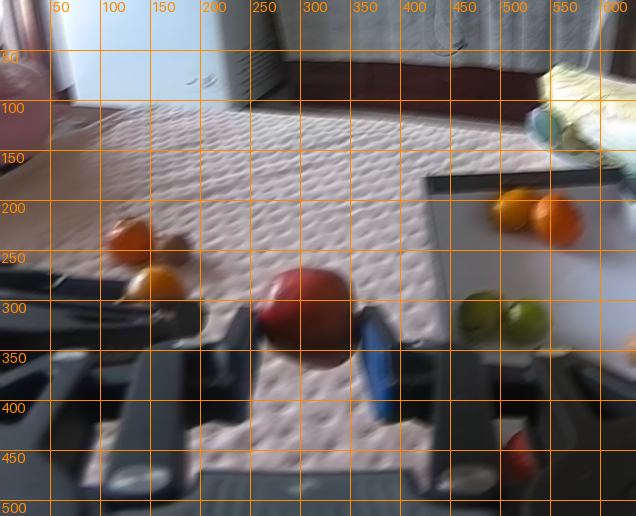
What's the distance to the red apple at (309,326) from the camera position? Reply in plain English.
The depth is 5.2 in.
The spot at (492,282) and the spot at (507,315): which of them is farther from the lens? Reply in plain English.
The spot at (492,282) is deeper.
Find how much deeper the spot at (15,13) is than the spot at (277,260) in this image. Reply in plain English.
65.2 in more distance.
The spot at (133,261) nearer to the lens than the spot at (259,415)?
nope
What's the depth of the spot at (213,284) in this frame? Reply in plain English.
I'd estimate 15.8 in.
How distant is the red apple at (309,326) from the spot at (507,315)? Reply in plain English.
~8.4 in
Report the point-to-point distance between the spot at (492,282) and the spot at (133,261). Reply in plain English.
Straight line: 10.6 in.
